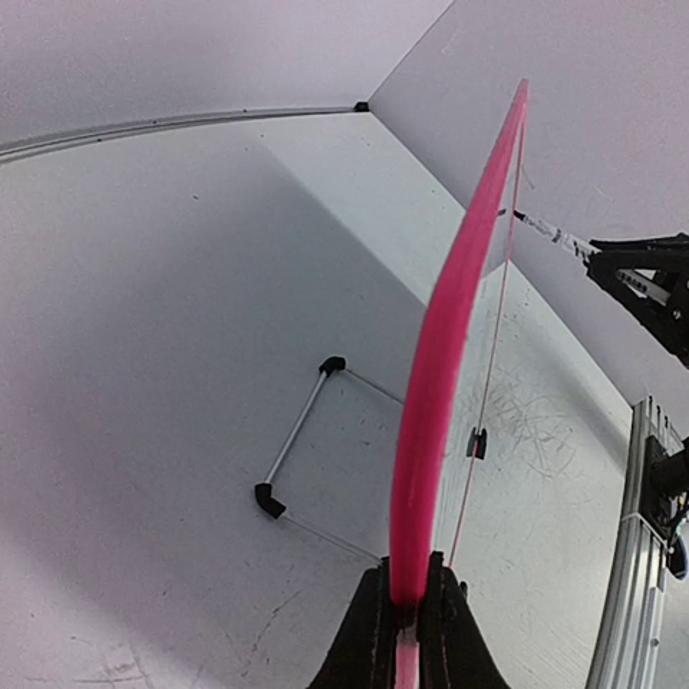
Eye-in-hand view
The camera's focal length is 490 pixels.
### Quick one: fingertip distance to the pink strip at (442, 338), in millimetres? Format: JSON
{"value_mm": 57}

